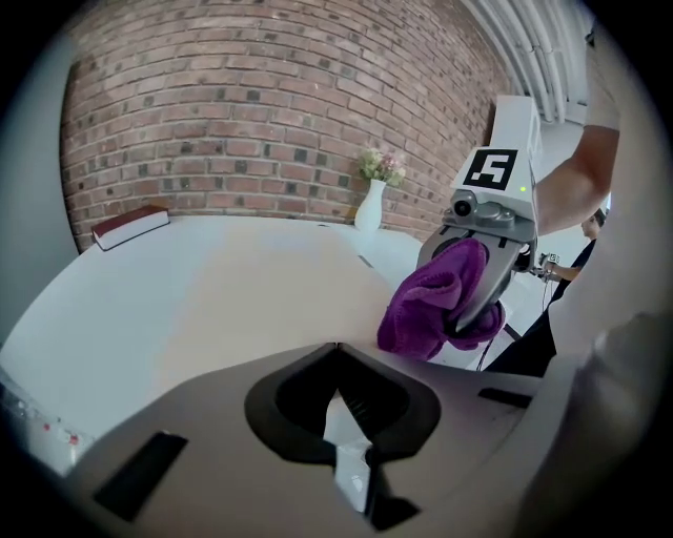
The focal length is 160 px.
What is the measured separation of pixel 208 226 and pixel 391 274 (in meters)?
0.544

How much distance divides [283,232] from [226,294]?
0.972 ft

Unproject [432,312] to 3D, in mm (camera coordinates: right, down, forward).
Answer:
(69, 33, 104)

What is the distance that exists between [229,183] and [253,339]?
549 mm

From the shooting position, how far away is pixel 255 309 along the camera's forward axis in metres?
0.201

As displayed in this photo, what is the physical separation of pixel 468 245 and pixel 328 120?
645mm

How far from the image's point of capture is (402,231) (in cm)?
89.3

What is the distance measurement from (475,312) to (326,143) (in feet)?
2.150

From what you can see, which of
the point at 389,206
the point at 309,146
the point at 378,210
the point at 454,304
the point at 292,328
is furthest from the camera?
the point at 389,206

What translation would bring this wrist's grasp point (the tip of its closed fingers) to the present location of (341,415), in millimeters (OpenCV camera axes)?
(-5, 99, 18)

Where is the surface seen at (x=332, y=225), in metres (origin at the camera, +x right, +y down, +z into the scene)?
(-0.022, -0.173, 0.645)

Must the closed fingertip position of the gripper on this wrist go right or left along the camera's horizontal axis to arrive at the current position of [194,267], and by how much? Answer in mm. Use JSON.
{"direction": "left", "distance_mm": 274}

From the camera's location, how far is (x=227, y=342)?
15.0 centimetres

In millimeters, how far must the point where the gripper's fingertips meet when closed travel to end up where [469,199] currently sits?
171

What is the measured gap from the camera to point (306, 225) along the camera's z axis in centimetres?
57.0

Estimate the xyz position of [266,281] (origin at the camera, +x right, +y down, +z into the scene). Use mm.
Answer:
(-123, 24, 260)

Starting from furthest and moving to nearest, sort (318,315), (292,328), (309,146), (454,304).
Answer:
(309,146), (318,315), (292,328), (454,304)

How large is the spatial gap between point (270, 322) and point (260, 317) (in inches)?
0.62

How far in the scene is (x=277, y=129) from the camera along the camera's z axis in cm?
41.8

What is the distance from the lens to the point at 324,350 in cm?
9.8

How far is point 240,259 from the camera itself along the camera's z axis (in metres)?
0.297

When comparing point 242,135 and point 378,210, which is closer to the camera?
point 242,135

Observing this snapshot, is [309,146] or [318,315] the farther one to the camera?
[309,146]

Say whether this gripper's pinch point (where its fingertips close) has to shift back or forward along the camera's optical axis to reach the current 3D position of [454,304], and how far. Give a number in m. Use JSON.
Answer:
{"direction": "back", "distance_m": 0.020}

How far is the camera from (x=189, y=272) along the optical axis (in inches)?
8.70

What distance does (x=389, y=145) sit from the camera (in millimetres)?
585

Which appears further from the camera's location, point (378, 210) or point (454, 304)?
point (378, 210)
